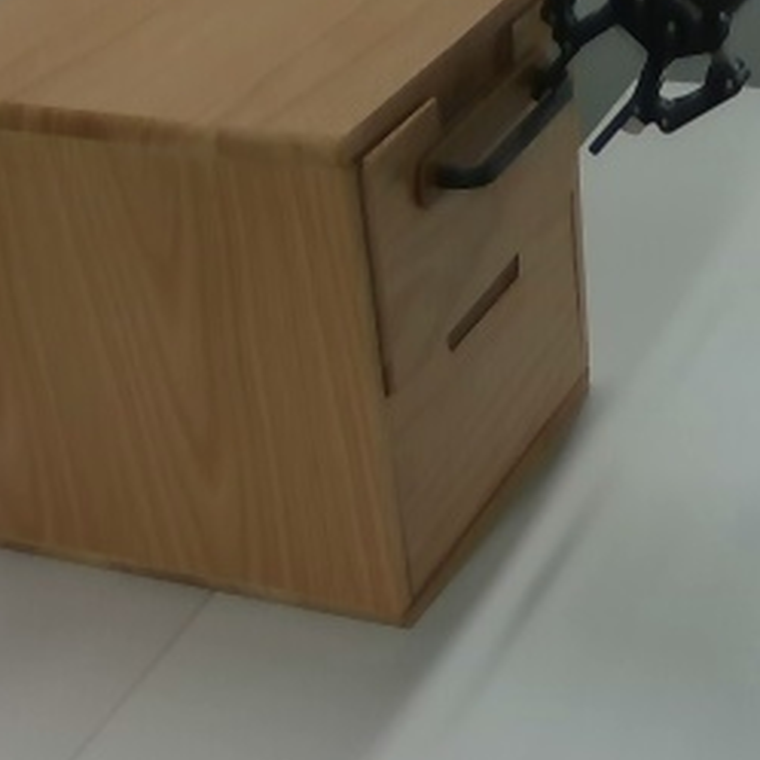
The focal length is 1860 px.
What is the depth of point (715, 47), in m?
1.108
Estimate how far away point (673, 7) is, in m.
1.102
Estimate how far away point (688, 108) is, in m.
1.131
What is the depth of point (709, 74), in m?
1.120
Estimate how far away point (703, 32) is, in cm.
110.3
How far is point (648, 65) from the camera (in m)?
1.120
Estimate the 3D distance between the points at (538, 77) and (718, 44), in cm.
11.9
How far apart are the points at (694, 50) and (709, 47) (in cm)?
1.0
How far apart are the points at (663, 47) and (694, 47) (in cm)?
1.8
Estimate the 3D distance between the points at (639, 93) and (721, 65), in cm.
5.3
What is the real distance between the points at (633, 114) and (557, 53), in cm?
6.0
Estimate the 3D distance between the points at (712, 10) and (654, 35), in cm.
4.8
